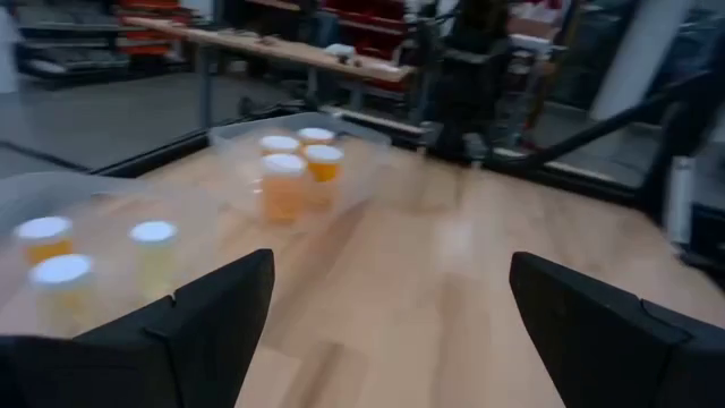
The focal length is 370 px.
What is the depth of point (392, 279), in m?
0.365
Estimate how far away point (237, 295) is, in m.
0.082
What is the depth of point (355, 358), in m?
0.273
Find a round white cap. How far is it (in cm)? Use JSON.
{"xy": [321, 153], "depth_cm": 43.9}
